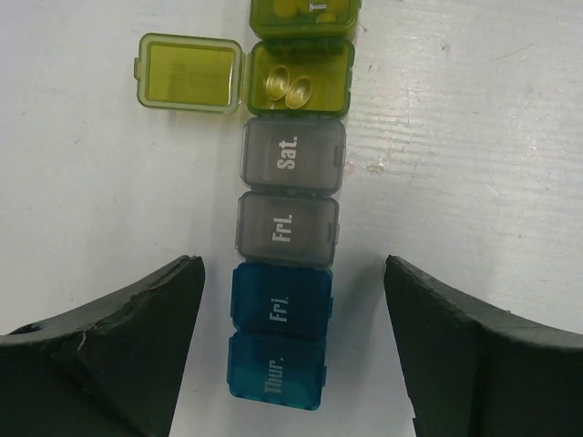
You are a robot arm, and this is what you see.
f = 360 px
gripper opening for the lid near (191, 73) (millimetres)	28
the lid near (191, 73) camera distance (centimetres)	13.9
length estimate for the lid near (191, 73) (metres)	0.041
